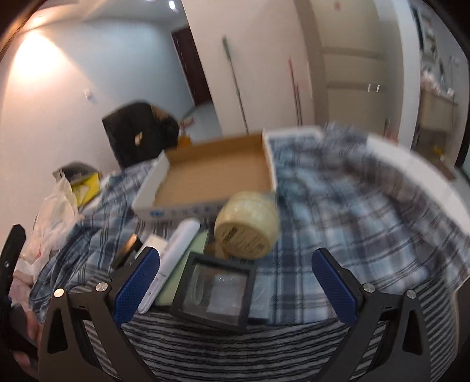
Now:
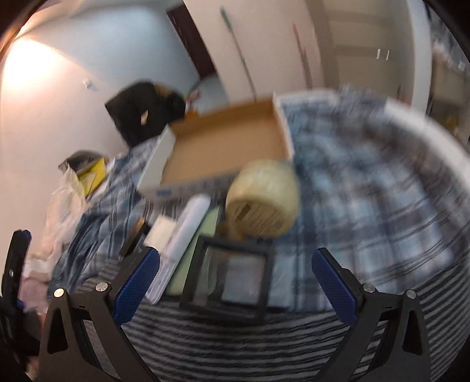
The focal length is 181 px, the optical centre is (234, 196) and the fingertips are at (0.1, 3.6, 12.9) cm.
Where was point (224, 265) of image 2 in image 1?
[210, 282]
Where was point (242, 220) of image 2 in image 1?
[228, 242]
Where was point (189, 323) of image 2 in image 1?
[175, 331]
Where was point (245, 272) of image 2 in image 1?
[228, 288]
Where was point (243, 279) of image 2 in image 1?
[227, 294]
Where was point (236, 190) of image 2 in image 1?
[224, 215]
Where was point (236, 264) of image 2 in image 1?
[221, 280]
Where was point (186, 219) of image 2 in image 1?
[177, 239]
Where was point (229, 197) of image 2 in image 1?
[217, 221]
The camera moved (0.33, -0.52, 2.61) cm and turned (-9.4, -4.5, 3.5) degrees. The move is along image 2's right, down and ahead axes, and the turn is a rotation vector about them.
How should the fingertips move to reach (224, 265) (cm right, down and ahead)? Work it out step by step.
Same point in image 1: (210, 282)
Lens distortion: too large to triangulate
Depth ≈ 17.2 cm
Right of the camera ≈ -1.0 cm
Down from the camera ≈ 7.0 cm
Offset = (right, down, depth) - fingertips = (-1.0, 7.0, 17.2) - (0.1, 3.6, 12.9) = (-1.1, 3.4, 4.3) cm
Would closing now pinch that exact spot? no
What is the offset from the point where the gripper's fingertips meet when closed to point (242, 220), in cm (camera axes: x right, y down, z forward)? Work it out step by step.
Same point in image 1: (228, 242)
Lens distortion: small
Without the rotation = (228, 242) rotated by (9.4, 4.5, -3.5) degrees = (244, 211)
Disparity in y = 211 - 220 = -9 px, too small to triangulate
Depth ≈ 16.7 cm
Right of the camera = (x - centre x) · depth / focal length = (242 - 234) · 16.7 / 181 = 0.7 cm
Down from the camera = (y - centre y) · depth / focal length = (220 - 196) · 16.7 / 181 = 2.2 cm
Offset = (right, down, depth) - fingertips = (0.7, 2.2, 16.7) - (0.1, 3.6, 12.9) = (0.6, -1.4, 3.8) cm
Would closing now pinch that exact spot? no
